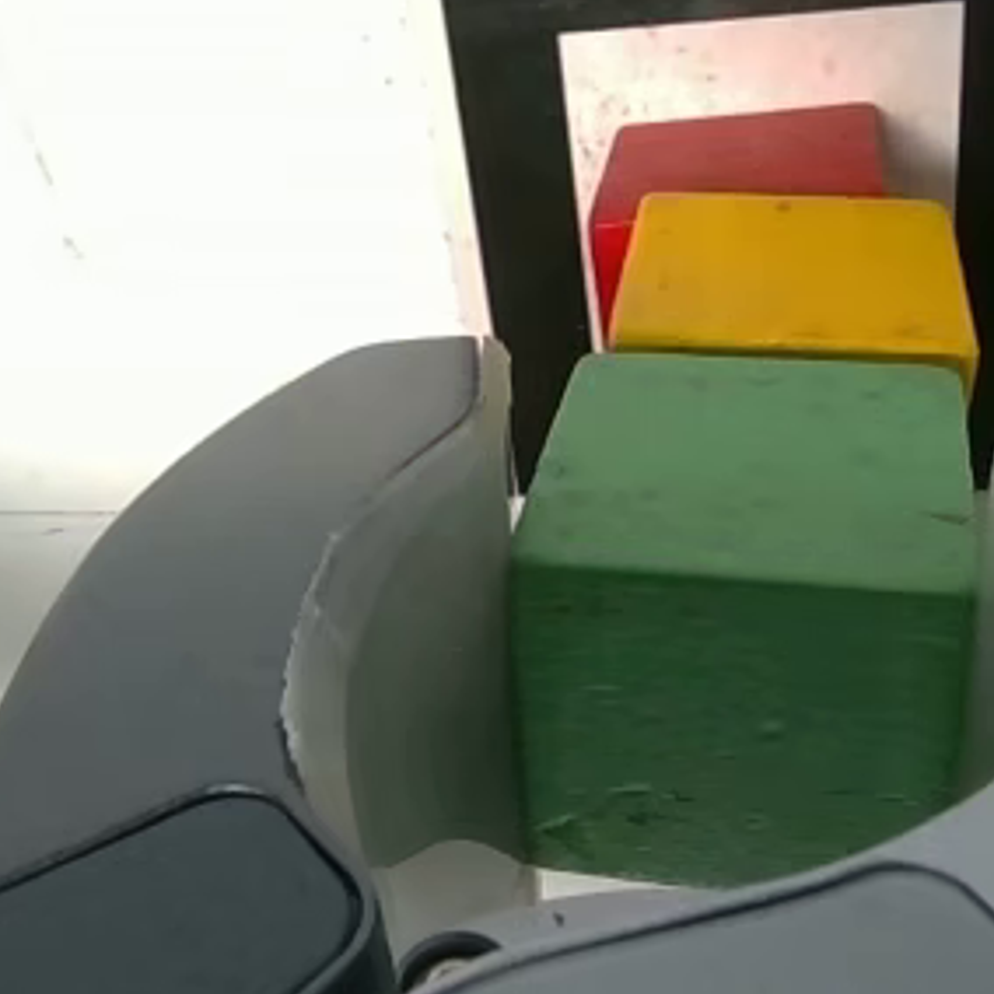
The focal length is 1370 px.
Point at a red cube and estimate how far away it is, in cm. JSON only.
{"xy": [722, 169], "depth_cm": 20.3}
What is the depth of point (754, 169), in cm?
20.2
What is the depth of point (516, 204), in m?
0.234
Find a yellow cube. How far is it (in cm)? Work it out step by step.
Pixel: (789, 281)
Edge pixels: (629, 259), (966, 298)
Apparent size = sqrt((966 - 629)^2 + (298 - 259)^2) = 339 px
True size ≈ 4.0 cm
Depth = focal length * true size / apparent size = 1370 * 4.0 / 339 = 16.2 cm
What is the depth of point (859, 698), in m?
0.114
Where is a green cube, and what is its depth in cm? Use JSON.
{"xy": [747, 603], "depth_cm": 11.2}
